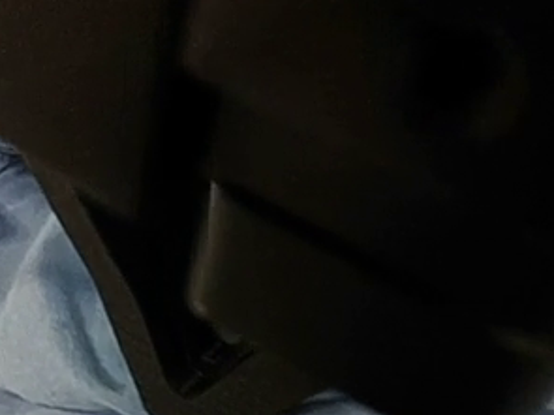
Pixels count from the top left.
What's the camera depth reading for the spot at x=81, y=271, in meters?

0.127

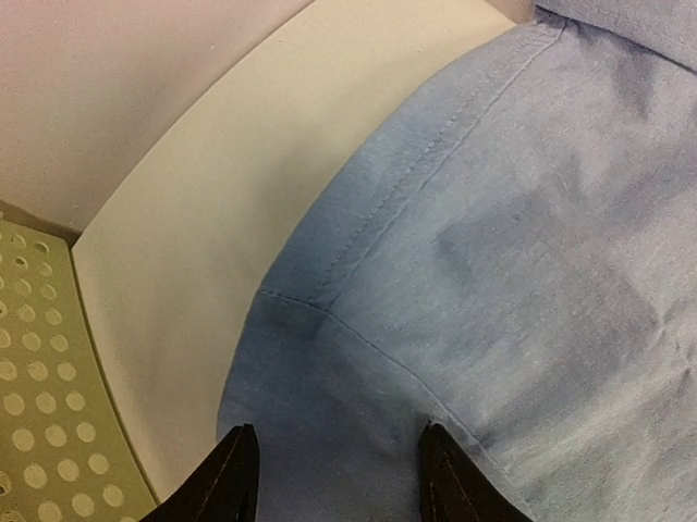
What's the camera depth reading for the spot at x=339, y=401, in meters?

0.109

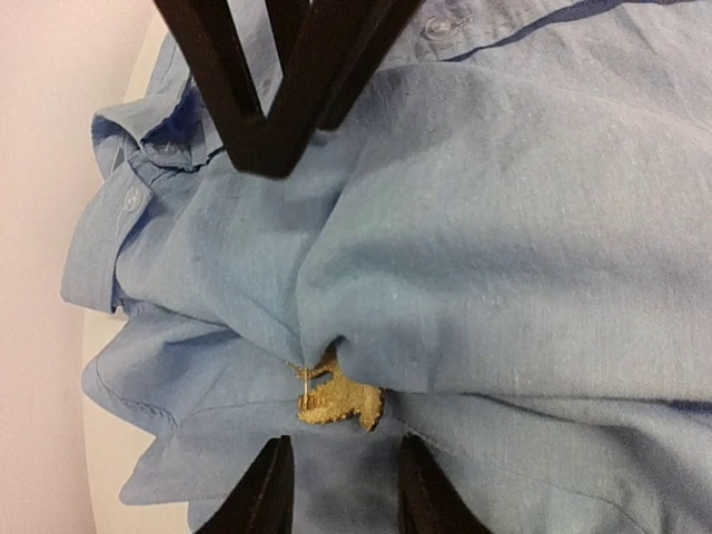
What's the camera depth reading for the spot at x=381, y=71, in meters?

0.112

